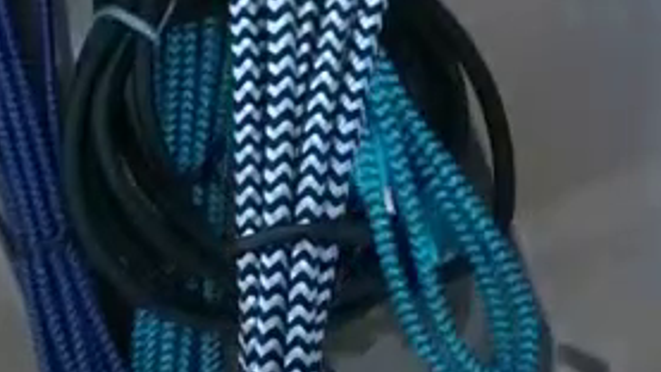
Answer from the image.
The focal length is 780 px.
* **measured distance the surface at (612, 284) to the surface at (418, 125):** 2.8in
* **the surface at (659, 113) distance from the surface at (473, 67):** 2.0in
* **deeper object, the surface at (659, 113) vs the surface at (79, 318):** The surface at (659, 113)
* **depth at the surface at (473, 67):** 7.1in
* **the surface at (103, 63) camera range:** 6.0in
